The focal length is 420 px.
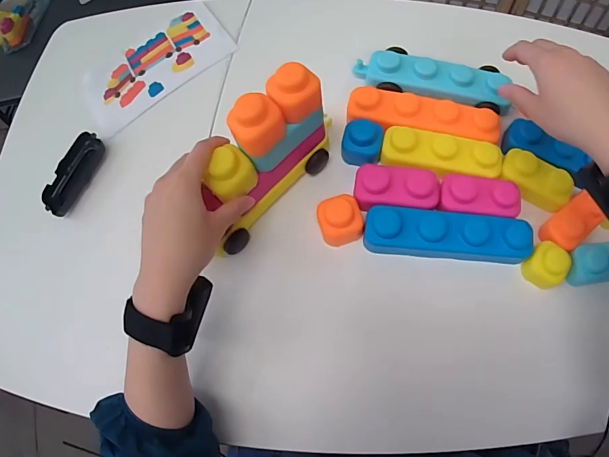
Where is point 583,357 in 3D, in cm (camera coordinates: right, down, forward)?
(30.1, 14.7, 37.1)

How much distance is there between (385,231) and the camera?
404 millimetres

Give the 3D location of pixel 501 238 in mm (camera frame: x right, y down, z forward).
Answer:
(196, 10, 387)

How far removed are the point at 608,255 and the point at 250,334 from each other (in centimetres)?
39.8

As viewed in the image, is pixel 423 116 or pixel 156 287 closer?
pixel 156 287

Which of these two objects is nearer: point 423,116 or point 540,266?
point 540,266

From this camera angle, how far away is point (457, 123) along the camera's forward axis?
1.407 feet

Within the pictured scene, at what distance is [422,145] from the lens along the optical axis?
0.428m

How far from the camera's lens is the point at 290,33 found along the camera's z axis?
0.546 metres

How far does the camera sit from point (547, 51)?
28.6cm

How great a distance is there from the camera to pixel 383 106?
445mm

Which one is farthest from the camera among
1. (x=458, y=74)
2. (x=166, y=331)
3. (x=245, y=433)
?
(x=458, y=74)

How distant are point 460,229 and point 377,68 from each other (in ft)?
0.714

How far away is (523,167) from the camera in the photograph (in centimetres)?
40.7

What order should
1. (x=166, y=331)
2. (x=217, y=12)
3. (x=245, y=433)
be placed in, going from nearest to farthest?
(x=166, y=331) → (x=245, y=433) → (x=217, y=12)

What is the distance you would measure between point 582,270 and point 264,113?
356 millimetres

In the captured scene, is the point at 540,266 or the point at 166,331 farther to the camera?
the point at 540,266

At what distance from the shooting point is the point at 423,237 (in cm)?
39.6

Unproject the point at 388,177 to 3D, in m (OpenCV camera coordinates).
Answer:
(0.084, -0.052, 0.416)

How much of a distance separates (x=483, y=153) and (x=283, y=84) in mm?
225

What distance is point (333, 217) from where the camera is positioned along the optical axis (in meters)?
0.412

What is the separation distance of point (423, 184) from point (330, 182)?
0.104 m

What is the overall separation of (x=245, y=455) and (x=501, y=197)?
1.416 feet
